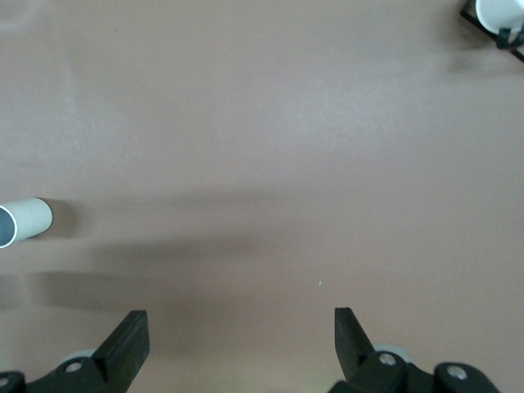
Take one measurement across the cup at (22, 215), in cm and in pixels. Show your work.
Actual span ~ 7.2 cm
Opposite edges: (20, 201), (27, 238)
Span in pixels = sqrt((27 - 20)**2 + (238 - 201)**2) = 38 px
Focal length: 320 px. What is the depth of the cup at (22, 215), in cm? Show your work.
Depth = focal length * actual span / span in pixels = 320 * 7.2 / 38 = 60.6 cm
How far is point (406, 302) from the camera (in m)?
0.64
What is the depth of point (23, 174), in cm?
65.3
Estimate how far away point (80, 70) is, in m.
0.60
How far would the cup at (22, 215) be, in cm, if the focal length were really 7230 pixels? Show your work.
Depth = focal length * actual span / span in pixels = 7230 * 7.2 / 38 = 1369.9 cm
